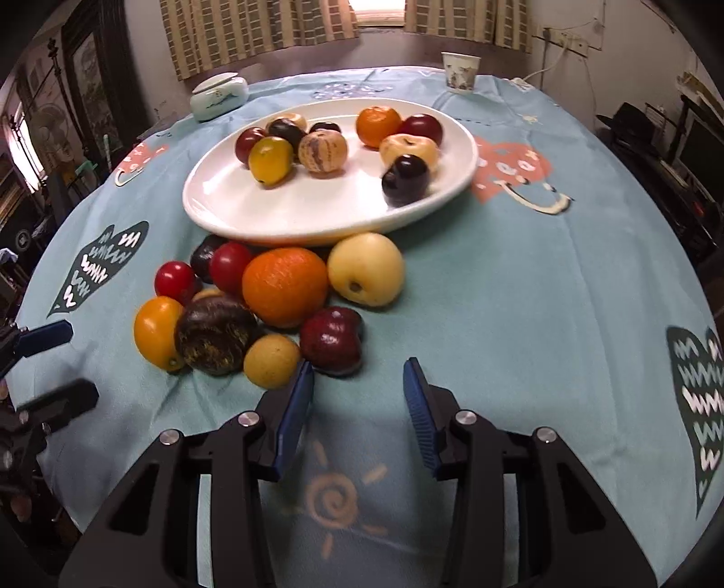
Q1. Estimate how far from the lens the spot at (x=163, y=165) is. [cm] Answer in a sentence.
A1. In camera coordinates, the spot at (x=163, y=165) has a depth of 32.6 centimeters.

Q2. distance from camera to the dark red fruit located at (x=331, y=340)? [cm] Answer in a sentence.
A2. Seen from the camera, the dark red fruit located at (x=331, y=340) lies at a depth of 11.7 centimeters.

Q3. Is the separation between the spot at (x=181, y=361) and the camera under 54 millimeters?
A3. no

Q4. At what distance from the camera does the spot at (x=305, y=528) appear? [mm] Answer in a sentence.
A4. The distance between the lens and the spot at (x=305, y=528) is 84 millimeters.

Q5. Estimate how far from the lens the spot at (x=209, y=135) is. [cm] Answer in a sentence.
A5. The spot at (x=209, y=135) lies at roughly 36.6 centimeters from the camera.

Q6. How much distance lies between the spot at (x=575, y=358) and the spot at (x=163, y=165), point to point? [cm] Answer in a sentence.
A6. distance from the spot at (x=575, y=358) to the spot at (x=163, y=165) is roughly 53.6 centimeters

